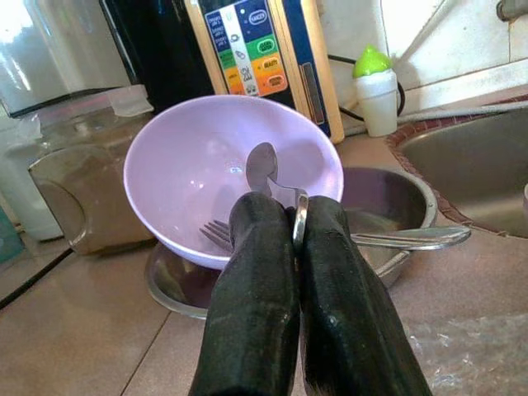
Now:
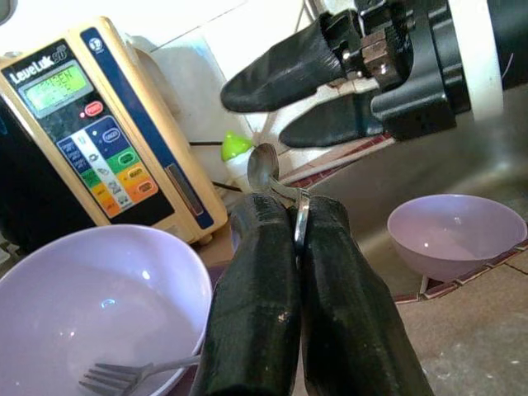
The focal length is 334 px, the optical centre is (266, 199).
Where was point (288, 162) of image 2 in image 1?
[417, 99]
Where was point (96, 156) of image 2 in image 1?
[237, 37]
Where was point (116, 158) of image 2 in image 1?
[256, 44]
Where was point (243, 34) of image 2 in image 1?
out of view
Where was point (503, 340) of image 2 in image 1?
out of view
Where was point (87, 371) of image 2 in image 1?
[207, 223]
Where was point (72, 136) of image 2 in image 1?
[220, 10]
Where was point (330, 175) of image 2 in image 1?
[465, 123]
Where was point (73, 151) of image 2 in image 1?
[217, 26]
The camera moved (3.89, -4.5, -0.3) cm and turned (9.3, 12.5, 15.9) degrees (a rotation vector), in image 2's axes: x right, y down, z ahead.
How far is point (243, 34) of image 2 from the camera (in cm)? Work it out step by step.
In image 1: out of view, so can't triangulate
Estimated depth ≈ 52.0 cm
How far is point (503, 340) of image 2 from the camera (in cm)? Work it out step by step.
In image 1: out of view, so can't triangulate
Estimated depth ≈ 14.8 cm
